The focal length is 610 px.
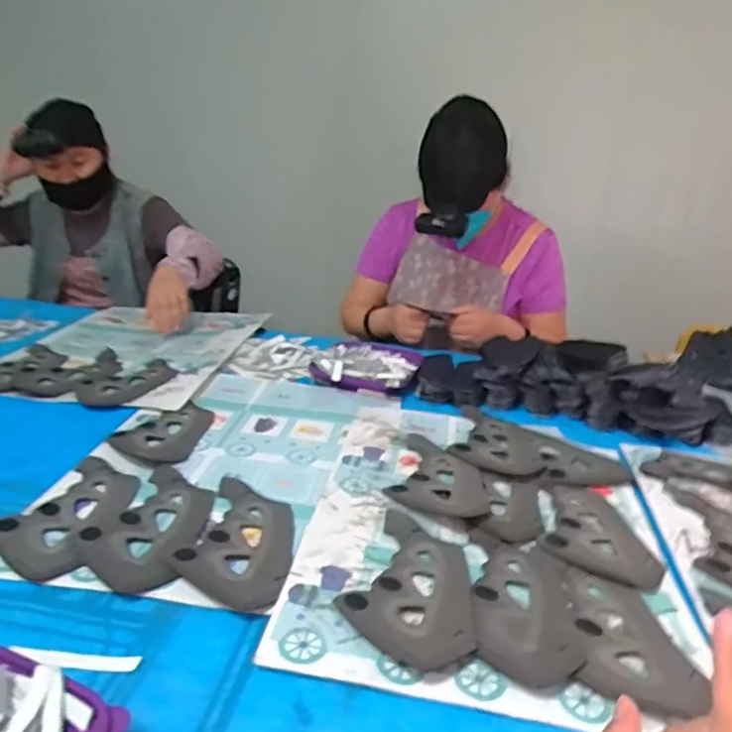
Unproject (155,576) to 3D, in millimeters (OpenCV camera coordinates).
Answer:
(-200, 200, 575)

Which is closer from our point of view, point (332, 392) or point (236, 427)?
point (236, 427)

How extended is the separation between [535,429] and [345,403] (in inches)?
12.20

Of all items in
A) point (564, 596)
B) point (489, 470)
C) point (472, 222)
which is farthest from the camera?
point (472, 222)

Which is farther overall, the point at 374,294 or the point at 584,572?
the point at 374,294

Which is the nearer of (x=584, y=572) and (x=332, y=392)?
(x=584, y=572)

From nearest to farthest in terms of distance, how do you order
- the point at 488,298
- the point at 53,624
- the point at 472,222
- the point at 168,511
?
the point at 53,624, the point at 168,511, the point at 472,222, the point at 488,298

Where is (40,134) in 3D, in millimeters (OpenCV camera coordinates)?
(-758, -538, 1408)

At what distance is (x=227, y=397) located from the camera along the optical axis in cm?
97.6

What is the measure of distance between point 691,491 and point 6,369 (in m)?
1.060

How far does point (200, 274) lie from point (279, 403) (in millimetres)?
585

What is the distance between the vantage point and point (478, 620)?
0.540m

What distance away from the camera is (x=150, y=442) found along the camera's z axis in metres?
0.819

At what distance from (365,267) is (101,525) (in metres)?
1.028

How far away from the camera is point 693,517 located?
74.1cm

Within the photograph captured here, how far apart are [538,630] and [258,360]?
73.6 centimetres

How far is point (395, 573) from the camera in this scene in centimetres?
60.3

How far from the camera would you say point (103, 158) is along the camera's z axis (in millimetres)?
1732

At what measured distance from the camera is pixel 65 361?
105.3 centimetres

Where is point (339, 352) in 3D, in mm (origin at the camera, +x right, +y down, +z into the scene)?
(-50, -25, 1150)

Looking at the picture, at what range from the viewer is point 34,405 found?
86.9 centimetres

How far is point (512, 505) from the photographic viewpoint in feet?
2.432

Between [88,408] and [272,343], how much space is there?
38.8cm
